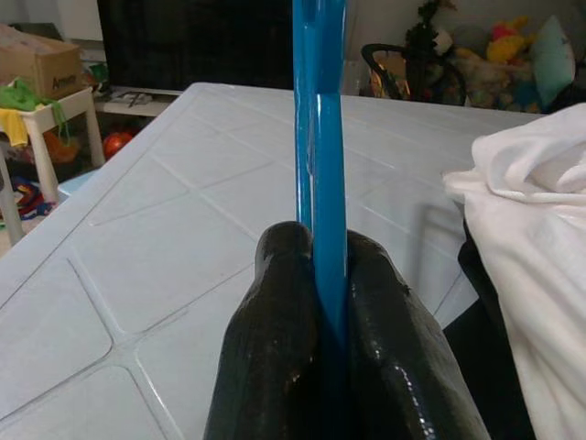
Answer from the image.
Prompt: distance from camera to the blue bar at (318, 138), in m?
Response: Looking through the camera, the blue bar at (318, 138) is about 0.079m away.

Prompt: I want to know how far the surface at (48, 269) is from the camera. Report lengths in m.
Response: The depth of the surface at (48, 269) is 0.225m.

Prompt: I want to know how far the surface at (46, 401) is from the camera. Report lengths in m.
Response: The surface at (46, 401) has a depth from the camera of 0.156m.

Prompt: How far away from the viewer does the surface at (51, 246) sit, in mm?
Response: Seen from the camera, the surface at (51, 246) lies at a depth of 246mm.

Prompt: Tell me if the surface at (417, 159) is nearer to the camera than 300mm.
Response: Nope

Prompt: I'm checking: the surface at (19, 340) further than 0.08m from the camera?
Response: Yep

